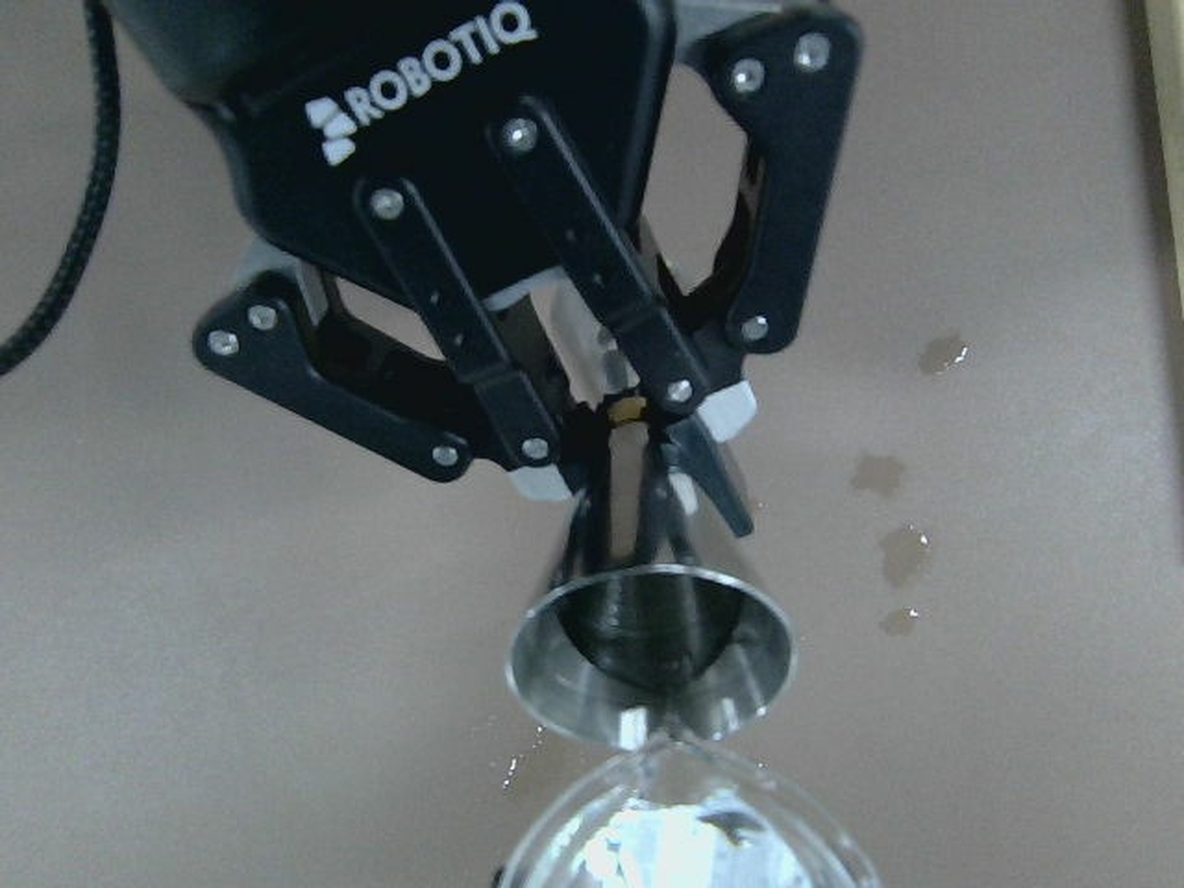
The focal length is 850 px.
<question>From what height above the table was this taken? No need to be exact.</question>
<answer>34cm</answer>
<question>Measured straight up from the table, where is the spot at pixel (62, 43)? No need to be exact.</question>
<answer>0cm</answer>
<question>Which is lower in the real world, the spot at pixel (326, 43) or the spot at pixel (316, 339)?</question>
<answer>the spot at pixel (316, 339)</answer>
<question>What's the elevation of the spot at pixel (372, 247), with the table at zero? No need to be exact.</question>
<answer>19cm</answer>
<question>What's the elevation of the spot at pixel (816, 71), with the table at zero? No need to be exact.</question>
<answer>20cm</answer>
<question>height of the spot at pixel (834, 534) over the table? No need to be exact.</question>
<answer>0cm</answer>
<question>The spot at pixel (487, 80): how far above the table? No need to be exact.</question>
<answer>20cm</answer>
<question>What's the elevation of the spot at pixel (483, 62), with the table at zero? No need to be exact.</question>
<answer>20cm</answer>
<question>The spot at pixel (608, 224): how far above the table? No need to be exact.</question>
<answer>19cm</answer>
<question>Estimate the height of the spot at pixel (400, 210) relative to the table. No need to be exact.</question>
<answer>19cm</answer>
